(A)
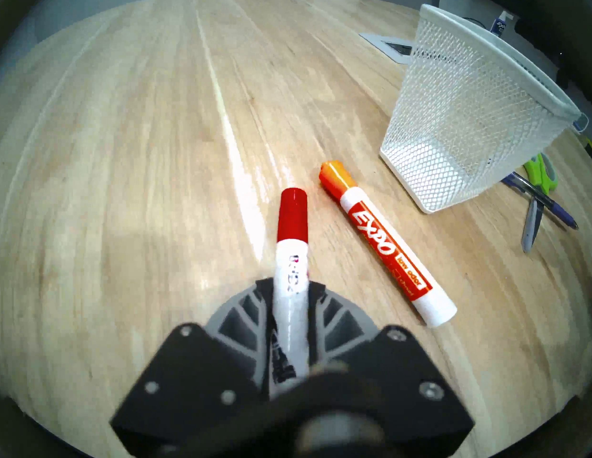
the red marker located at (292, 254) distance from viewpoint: 11.2 cm
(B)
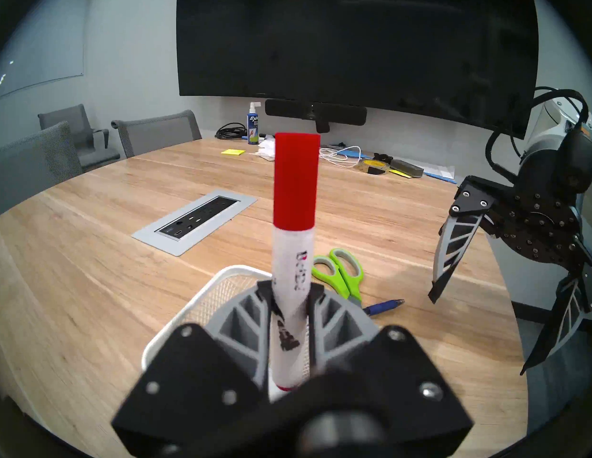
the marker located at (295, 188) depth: 8.4 cm
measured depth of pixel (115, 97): 154.0 cm
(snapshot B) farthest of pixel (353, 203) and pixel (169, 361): pixel (353, 203)
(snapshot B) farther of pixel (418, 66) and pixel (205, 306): pixel (418, 66)
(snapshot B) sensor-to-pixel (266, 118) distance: 121.8 cm
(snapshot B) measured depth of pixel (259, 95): 103.3 cm
